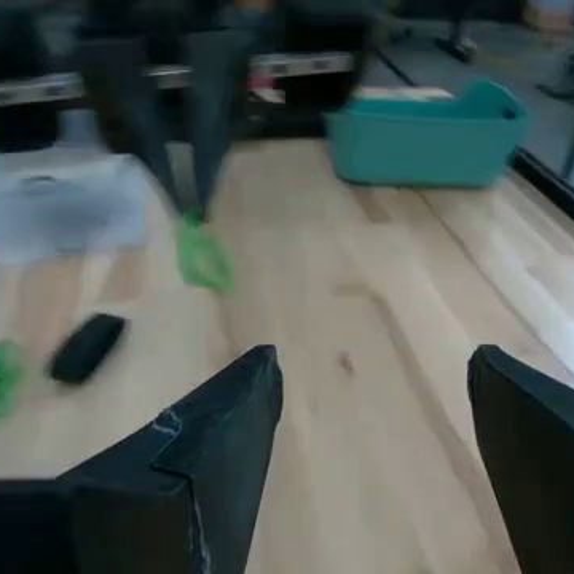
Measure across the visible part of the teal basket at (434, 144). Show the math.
Real span ≈ 19.2 cm
Opposite edges: (330, 152), (525, 128)
Span in pixels = √((525 - 330)² + (152 - 128)²) = 196 px
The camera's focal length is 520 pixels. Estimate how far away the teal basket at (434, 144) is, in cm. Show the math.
Depth = focal length × real span / span in pixels = 520 × 19.2 / 196 = 50.9 cm
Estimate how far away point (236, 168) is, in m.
0.55
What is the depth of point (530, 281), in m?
0.42
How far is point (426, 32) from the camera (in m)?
4.67
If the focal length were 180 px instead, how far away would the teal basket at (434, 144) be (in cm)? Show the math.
Depth = focal length × real span / span in pixels = 180 × 19.2 / 196 = 17.6 cm
